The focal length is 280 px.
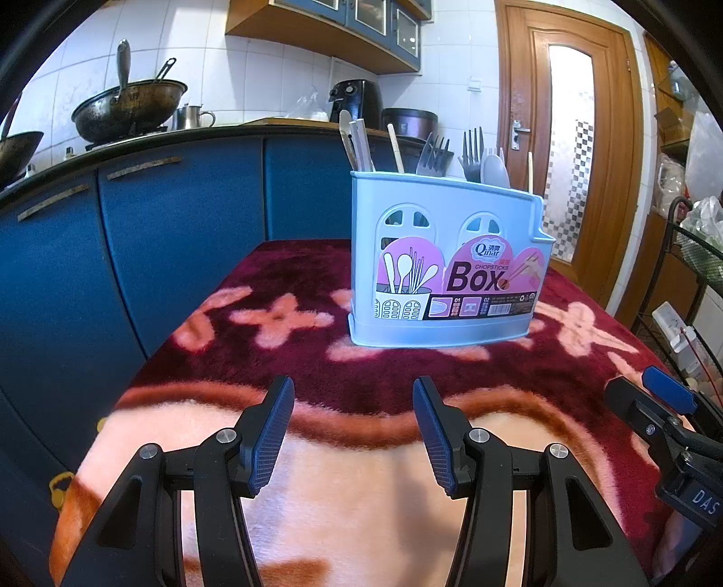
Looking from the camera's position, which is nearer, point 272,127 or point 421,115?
point 272,127

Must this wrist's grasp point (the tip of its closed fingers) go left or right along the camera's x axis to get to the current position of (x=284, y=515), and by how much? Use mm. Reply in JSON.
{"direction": "left", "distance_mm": 34}

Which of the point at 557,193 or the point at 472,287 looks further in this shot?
the point at 557,193

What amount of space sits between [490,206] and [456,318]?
0.319 ft

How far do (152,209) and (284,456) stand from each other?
0.509 m

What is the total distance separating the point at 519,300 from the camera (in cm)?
22.9

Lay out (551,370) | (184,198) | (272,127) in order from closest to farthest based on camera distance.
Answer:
(551,370)
(184,198)
(272,127)

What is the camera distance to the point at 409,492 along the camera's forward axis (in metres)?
0.118

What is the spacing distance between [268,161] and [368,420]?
624 mm

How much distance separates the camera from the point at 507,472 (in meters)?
0.059

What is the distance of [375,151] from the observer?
874 millimetres

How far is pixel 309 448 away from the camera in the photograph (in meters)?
0.140

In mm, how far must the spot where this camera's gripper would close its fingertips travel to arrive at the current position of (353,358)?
84

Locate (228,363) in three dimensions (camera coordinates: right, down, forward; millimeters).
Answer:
(-98, 42, 197)

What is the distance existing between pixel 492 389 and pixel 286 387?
14.8cm

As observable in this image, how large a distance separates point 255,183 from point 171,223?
21.8 cm

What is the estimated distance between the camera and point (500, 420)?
0.511 feet

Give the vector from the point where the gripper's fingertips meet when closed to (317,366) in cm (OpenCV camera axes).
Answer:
(-2.8, 0.8, 7.3)

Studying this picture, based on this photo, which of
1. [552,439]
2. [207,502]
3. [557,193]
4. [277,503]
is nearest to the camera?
[207,502]

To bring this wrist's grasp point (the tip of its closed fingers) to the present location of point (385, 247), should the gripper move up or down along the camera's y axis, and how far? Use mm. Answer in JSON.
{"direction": "up", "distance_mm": 79}

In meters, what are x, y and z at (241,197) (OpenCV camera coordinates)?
(-0.257, -0.250, 0.557)

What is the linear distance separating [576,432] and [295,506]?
0.614 feet

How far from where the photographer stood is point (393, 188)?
175 mm

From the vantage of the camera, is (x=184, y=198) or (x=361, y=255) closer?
(x=361, y=255)

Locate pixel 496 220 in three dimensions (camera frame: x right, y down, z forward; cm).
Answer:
(10.7, -6.7, 18.6)

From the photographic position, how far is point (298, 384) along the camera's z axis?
0.607ft

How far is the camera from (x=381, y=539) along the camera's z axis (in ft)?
0.313
